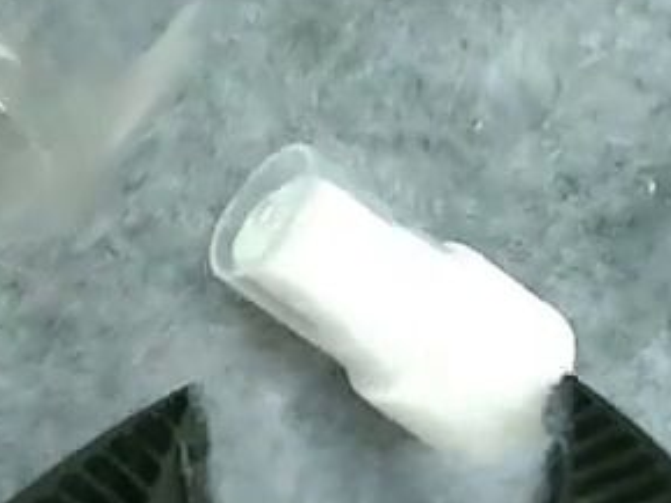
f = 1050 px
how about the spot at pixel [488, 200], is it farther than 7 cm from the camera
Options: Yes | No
Yes
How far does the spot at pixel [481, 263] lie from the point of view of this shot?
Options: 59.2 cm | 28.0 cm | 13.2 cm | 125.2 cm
13.2 cm
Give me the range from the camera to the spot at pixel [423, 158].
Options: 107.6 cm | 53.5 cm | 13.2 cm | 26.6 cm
13.2 cm
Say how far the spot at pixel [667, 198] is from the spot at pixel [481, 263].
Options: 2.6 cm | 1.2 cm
2.6 cm
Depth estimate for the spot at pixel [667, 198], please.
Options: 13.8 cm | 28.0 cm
13.8 cm
